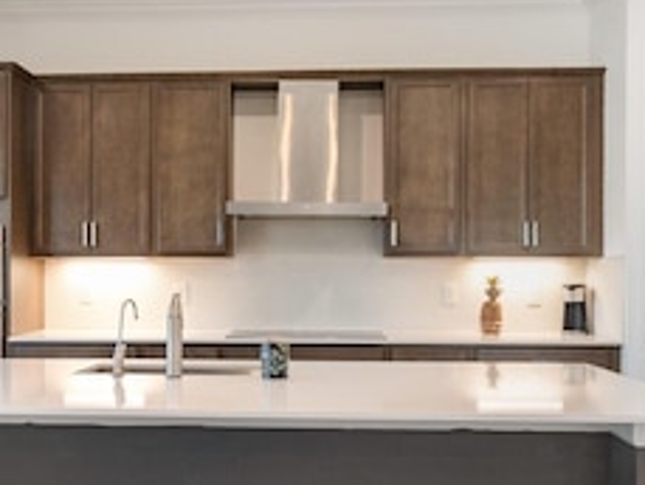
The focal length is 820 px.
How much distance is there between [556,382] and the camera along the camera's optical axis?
2733 millimetres

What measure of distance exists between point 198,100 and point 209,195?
56 centimetres

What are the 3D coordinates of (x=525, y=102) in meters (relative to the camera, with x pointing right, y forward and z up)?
(1.13, 4.79, 0.78)

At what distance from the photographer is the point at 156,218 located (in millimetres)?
4759

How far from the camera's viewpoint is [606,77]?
474 cm

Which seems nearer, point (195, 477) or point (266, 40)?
point (195, 477)

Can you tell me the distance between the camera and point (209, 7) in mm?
5034

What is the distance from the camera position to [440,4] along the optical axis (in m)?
5.06

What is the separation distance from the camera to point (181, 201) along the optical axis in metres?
4.76

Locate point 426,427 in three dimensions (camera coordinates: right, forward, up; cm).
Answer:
(30, 238, -54)

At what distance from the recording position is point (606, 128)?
15.5 ft

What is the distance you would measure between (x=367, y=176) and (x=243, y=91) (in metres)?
0.91

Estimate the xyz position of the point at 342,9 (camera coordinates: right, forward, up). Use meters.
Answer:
(0.10, 5.06, 1.39)

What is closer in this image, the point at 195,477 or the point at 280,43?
the point at 195,477

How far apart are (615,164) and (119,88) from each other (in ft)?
9.29

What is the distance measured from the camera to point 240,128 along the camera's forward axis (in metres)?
5.02

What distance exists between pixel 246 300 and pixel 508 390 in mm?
2740

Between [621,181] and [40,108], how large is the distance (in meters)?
3.31

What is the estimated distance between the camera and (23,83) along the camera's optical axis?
4.64 m

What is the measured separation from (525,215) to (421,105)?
0.86 meters

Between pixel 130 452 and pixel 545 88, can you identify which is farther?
pixel 545 88
